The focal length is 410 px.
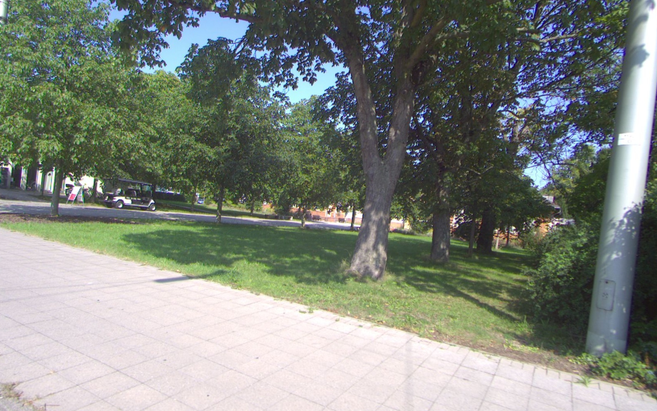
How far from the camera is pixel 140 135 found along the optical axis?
1496 centimetres

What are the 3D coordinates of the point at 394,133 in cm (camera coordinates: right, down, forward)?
(131, -137, 811)

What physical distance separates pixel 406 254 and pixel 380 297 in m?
9.46

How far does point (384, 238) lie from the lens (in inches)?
316

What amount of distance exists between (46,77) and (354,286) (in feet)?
43.2

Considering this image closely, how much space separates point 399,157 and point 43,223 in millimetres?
11813

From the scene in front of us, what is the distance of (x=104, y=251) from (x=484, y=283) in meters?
8.64

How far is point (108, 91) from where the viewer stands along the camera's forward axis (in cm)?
1385

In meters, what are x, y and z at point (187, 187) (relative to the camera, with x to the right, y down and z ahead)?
(-11.75, -1.40, 33.56)

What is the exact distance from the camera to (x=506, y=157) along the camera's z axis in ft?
60.1

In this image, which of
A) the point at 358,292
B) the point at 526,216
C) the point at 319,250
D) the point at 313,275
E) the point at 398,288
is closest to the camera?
the point at 358,292

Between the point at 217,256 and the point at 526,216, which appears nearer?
the point at 217,256

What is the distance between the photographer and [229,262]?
28.1 feet

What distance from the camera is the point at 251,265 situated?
327 inches

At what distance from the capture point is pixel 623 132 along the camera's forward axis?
429 cm

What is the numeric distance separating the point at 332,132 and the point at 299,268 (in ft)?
28.2

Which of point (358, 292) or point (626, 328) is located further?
point (358, 292)

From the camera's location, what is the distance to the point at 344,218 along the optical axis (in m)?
69.5

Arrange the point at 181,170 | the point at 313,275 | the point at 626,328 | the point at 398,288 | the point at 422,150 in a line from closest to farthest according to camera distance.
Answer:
the point at 626,328, the point at 398,288, the point at 313,275, the point at 422,150, the point at 181,170

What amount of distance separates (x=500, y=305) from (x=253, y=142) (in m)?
19.5

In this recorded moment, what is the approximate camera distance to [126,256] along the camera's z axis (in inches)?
316

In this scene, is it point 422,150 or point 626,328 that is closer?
point 626,328

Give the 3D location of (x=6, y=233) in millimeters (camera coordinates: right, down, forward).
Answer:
(-7822, 650, 9715)
